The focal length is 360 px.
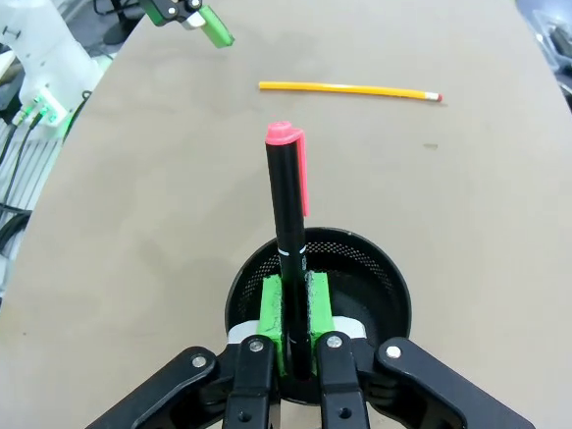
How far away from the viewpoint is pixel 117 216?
301 mm

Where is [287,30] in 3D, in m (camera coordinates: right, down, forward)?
(0.002, -0.227, 0.401)

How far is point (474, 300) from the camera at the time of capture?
23.0cm

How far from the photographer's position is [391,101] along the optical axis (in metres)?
0.33

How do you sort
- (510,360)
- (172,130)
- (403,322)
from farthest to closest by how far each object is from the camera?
(172,130), (510,360), (403,322)

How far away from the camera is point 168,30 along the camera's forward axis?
441 mm

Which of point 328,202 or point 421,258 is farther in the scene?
point 328,202

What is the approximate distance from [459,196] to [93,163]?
0.36 metres

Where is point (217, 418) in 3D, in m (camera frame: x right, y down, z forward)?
(-0.021, 0.062, 0.095)

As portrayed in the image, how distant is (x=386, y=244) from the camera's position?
0.26m

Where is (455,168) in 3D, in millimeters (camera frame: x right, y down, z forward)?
(147, -40, 283)

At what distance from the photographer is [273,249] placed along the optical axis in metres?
0.16

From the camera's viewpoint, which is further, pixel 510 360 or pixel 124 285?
pixel 124 285

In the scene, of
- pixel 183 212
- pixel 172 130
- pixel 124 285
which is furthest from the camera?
pixel 172 130

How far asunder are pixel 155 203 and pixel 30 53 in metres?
0.44

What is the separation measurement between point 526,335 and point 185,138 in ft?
1.13

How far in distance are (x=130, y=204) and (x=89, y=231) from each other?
0.160 ft

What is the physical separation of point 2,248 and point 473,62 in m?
0.75

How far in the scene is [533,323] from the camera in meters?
0.21

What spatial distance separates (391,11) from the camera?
405 mm

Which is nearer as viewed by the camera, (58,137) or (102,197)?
(102,197)

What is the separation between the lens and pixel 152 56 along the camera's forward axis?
41.3 centimetres

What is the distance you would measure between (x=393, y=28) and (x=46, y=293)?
48.0cm
